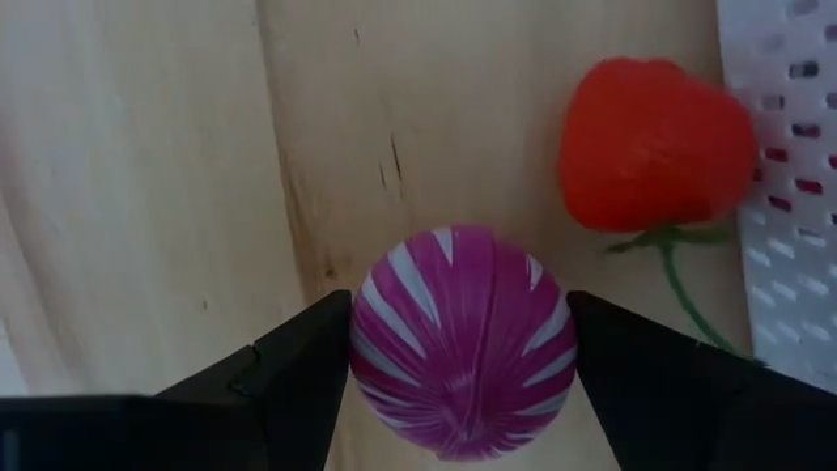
Left or right: which way must the jaws travel to line up with the large strawberry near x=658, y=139? Reply in plain English.
Right!
How far is the purple ball from the end effector fingertips (m)? Reply in plain English.
The purple ball is 0.024 m away.
Seen from my wrist camera, is the large strawberry above or below my line, and how far (m)? Reply in plain English.
The large strawberry is 0.046 m up.
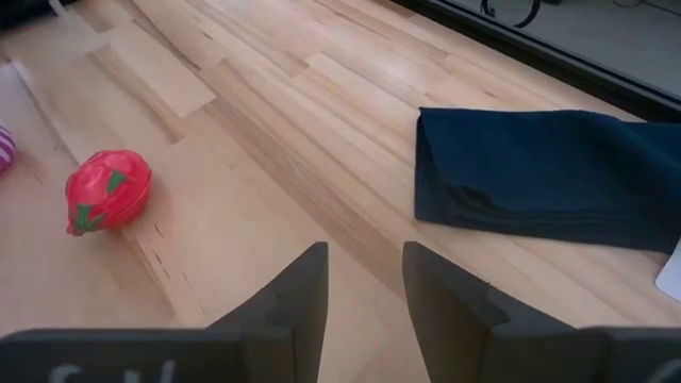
Left or right: which way must the jaws travel to line up with the larger red fruit? Reply in plain English.
Left!
How far is the navy cloth near x=566, y=175 from the end effector fingertips (m)? Reply in plain English.
The navy cloth near x=566, y=175 is 0.225 m away.
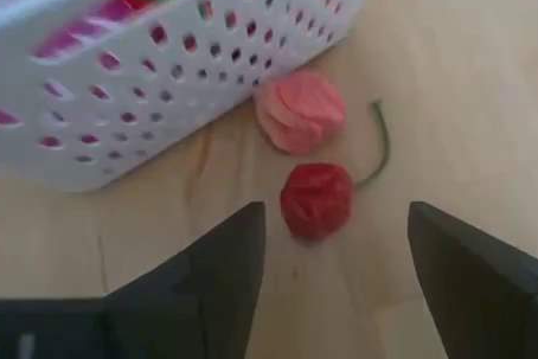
Left or right: which way must the jaws travel to line up with the basket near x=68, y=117? Reply in plain English.
Left!
How far is the red fruit near x=318, y=188 from the end effector fingertips (m)? Reply in plain English.
The red fruit near x=318, y=188 is 0.014 m away.
